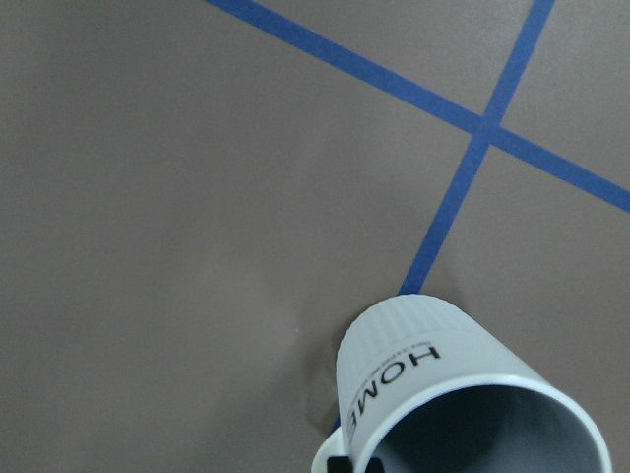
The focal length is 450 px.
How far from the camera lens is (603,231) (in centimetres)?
23.1

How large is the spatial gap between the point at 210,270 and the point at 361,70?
0.118 m

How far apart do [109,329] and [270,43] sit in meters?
0.154

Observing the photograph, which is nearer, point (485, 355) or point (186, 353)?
point (485, 355)

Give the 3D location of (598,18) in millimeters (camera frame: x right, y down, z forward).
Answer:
(136, -105, 219)

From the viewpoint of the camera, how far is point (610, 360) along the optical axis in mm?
239

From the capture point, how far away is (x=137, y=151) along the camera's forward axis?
0.209 m

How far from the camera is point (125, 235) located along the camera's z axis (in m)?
0.213

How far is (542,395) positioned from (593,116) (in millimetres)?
142

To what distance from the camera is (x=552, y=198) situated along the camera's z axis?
227mm

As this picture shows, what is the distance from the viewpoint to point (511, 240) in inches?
8.96

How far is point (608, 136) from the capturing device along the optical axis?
0.225 m

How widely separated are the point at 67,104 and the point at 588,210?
25.4 cm

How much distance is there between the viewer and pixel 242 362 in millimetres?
224

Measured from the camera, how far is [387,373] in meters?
0.152

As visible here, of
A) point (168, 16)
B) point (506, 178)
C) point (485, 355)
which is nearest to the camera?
point (485, 355)

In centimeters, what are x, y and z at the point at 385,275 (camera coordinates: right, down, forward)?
(3.4, 2.0, 22.5)

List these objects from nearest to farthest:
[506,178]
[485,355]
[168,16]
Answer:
[485,355], [168,16], [506,178]

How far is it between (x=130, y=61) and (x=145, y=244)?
8.3 cm

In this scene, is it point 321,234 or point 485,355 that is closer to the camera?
point 485,355

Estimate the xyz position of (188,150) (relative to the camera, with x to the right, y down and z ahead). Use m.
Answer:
(-0.059, -0.039, 0.211)
